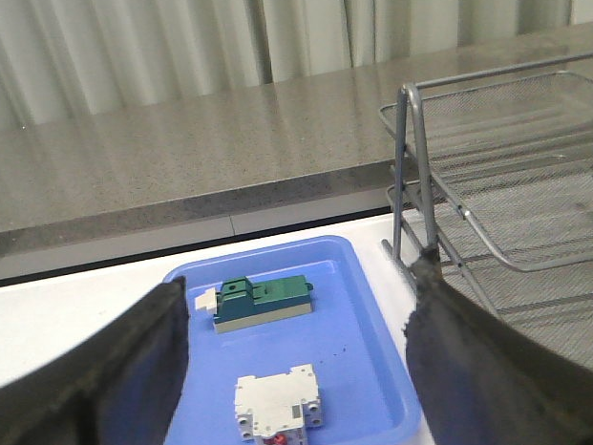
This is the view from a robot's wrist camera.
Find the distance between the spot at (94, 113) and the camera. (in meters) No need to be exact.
1.25 m
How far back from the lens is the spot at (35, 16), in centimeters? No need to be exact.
115 cm
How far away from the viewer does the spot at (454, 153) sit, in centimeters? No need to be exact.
56 cm
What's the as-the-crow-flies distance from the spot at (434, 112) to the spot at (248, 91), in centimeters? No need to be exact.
69 cm
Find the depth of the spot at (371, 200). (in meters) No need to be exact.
0.75 m
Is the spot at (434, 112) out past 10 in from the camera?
yep
